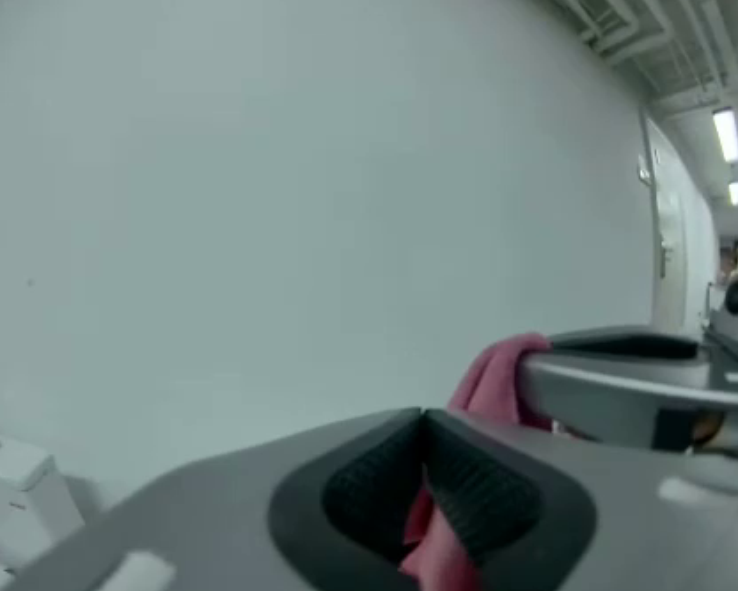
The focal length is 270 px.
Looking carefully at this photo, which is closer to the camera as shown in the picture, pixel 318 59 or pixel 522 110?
pixel 318 59

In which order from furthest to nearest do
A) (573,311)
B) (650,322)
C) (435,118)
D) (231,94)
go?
(650,322) → (573,311) → (435,118) → (231,94)

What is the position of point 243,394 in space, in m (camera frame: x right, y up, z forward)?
(-0.284, -0.223, 0.580)

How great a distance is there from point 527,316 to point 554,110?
90.4cm

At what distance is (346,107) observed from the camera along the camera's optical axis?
59.4cm

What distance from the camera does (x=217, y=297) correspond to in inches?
21.83

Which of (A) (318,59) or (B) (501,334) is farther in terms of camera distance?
(B) (501,334)

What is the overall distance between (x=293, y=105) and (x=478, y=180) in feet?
1.815

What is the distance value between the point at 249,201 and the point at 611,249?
1511 mm

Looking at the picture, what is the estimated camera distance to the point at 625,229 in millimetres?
1029

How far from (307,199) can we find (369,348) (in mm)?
381

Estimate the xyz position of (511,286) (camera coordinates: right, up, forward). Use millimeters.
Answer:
(455, 24, 779)

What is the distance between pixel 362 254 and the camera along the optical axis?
0.634m

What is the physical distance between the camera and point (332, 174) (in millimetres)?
601

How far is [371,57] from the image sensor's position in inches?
23.46

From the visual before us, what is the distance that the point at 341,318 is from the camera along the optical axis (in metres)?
0.631

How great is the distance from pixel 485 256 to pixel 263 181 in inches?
24.65

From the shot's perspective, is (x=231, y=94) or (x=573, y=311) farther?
(x=573, y=311)

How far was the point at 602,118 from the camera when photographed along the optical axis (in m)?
0.942

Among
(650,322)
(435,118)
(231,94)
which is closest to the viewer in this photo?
(231,94)

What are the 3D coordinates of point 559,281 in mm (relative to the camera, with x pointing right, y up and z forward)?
(720, 45, 857)

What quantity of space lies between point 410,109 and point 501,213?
42.1cm

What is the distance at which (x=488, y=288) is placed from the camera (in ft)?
2.458
